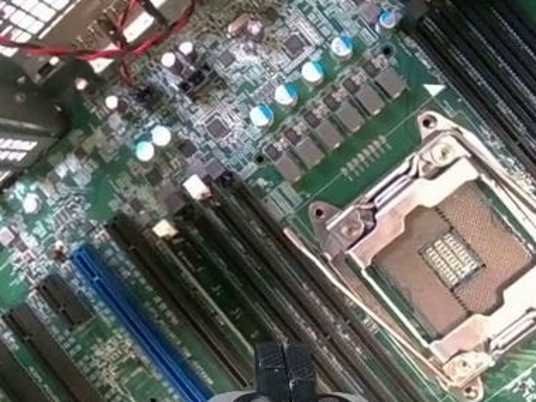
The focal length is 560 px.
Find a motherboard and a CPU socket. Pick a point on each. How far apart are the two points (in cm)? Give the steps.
Motherboard: at (354, 71), depth ≈ 22.2 cm
CPU socket: at (453, 261), depth ≈ 21.9 cm
Gap in the image plane ≈ 8.5 cm
Depth gap = 22.2 - 21.9 = 0.3 cm
Total distance = √(gap in the image plane² + depth gap²) = √(8.5² + 0.3²) = 8.5 cm
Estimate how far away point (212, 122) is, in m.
0.231
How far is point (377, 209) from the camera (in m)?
0.217
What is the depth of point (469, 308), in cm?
21.7
